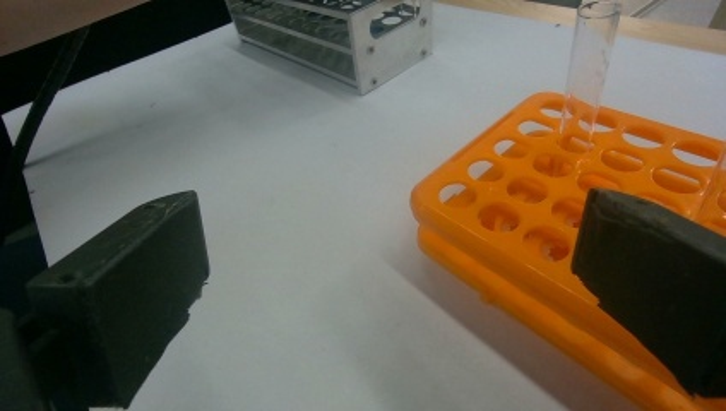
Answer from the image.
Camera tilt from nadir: 45°
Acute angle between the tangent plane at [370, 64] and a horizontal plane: 89°
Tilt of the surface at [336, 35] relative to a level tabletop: 68°
